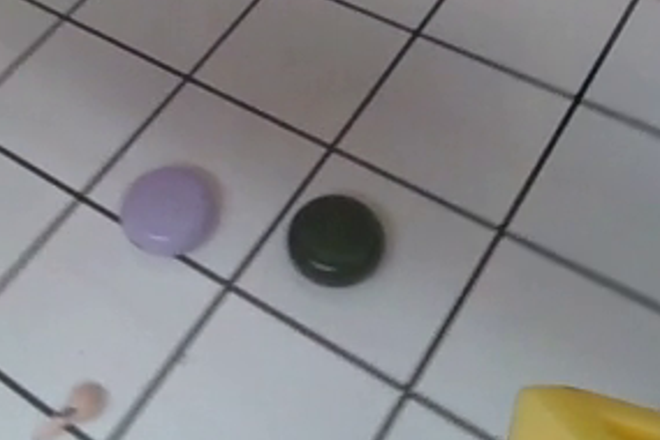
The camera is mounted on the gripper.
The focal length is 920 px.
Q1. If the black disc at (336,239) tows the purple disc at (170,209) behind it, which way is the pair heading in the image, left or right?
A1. Right.

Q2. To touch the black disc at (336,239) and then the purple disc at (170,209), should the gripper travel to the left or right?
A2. Left.

